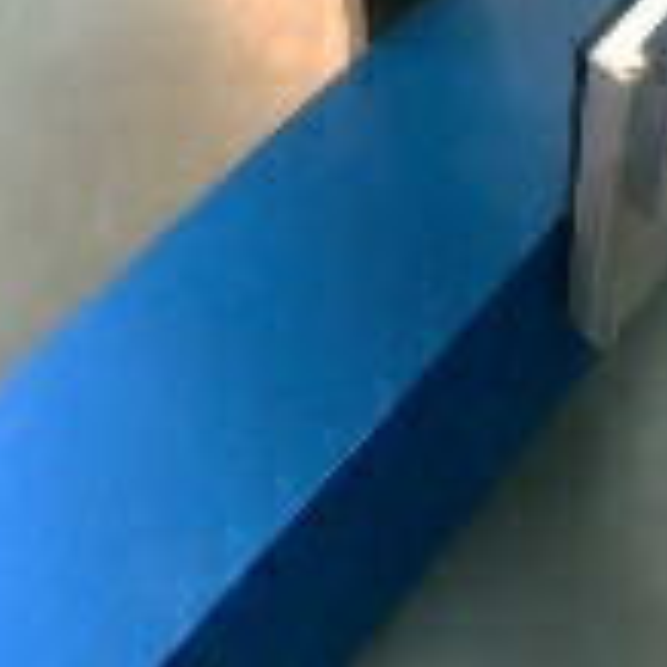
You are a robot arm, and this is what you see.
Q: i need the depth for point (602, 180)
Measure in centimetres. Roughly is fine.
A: Around 13 centimetres.
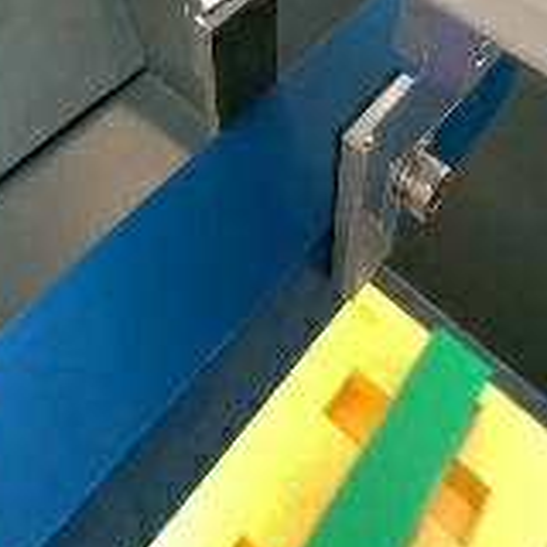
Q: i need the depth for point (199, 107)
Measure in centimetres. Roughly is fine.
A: Around 51 centimetres.
